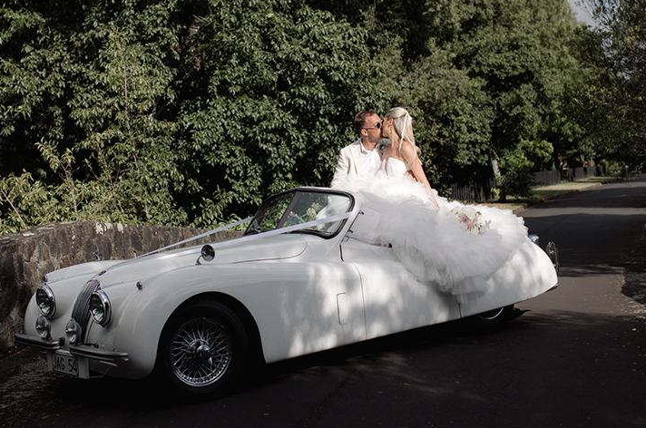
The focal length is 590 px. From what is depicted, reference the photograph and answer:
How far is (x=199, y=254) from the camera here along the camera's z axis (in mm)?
5069

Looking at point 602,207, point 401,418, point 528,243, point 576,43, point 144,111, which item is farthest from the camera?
point 602,207

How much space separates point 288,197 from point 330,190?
492 mm

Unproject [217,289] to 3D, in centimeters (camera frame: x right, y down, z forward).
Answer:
(-79, 57, 443)

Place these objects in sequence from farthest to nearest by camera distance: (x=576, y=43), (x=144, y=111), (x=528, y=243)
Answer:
1. (x=576, y=43)
2. (x=144, y=111)
3. (x=528, y=243)

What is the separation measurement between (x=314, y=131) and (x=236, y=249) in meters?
10.8

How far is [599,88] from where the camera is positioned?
19744 millimetres

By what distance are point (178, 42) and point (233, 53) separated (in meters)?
1.93

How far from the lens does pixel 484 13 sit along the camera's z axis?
32552mm

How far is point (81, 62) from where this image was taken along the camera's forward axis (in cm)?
1535

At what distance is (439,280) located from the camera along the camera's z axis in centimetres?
551

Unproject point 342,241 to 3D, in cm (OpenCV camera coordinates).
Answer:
(18, 25, 541)

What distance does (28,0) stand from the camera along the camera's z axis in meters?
15.7

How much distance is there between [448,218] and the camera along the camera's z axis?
19.7 ft

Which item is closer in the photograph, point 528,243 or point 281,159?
point 528,243

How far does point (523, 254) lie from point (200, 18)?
12897 millimetres

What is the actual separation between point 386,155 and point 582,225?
15.5 meters

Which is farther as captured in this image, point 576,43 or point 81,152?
point 576,43

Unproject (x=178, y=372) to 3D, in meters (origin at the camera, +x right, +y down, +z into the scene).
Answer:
(-1.07, 1.17, 4.35)

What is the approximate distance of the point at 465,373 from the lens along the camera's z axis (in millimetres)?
4830

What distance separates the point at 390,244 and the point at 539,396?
76.6 inches

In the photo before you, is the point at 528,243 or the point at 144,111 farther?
the point at 144,111

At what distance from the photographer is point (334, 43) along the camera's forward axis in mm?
14998
